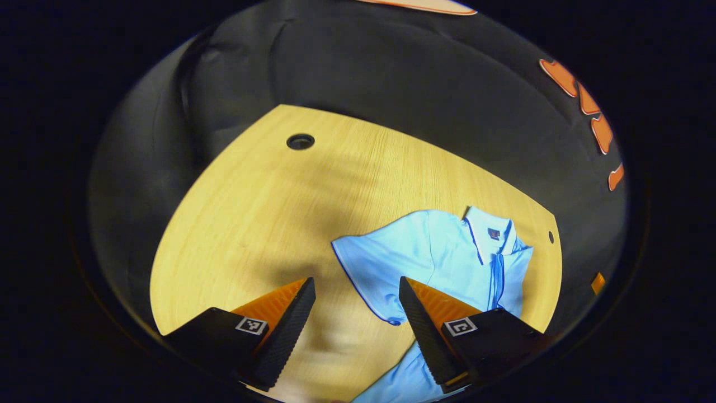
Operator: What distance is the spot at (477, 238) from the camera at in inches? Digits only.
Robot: 10.3
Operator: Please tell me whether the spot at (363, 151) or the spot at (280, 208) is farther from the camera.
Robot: spot at (363, 151)
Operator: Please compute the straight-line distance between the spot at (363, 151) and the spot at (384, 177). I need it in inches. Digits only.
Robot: 3.0
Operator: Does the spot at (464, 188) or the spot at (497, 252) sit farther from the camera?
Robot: spot at (464, 188)
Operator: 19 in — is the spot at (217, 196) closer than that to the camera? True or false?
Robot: true
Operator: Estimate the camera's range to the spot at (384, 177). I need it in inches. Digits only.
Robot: 12.1
